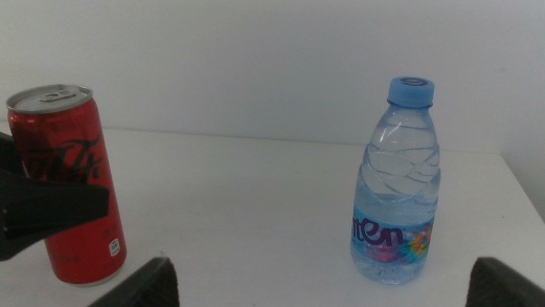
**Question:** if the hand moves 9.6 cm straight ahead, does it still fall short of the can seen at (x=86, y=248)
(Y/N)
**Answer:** Y

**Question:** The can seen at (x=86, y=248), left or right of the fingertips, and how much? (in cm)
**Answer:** About 16.7 cm left.

